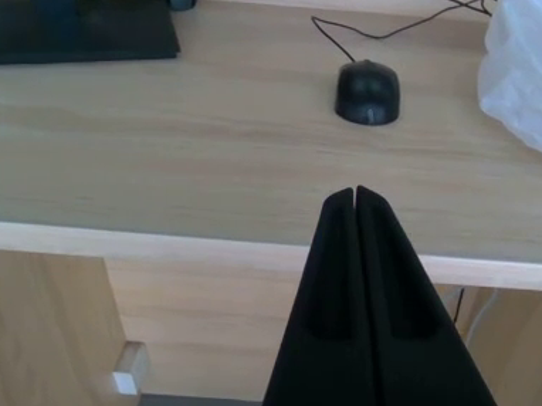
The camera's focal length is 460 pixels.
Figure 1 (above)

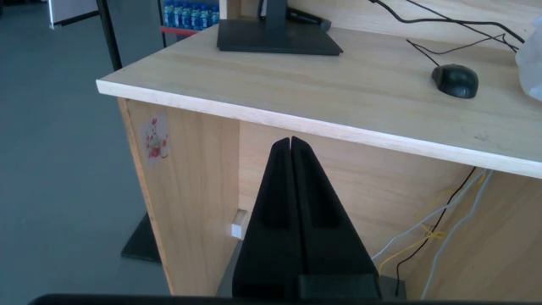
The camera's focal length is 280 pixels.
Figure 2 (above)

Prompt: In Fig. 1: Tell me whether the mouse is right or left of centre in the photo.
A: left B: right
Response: B: right

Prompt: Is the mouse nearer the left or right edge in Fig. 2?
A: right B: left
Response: A: right

